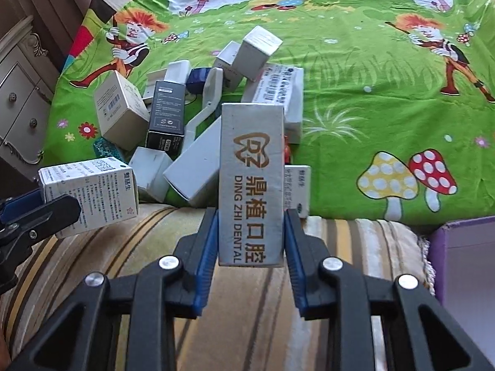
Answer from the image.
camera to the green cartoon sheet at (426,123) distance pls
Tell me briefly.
Looks like 24.9 cm.

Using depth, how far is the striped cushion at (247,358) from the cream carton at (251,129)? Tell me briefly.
roughly 11.6 cm

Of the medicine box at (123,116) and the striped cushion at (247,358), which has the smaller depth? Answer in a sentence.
The striped cushion is closest.

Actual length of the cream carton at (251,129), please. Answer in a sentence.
I make the cream carton at (251,129) about 7.7 cm.

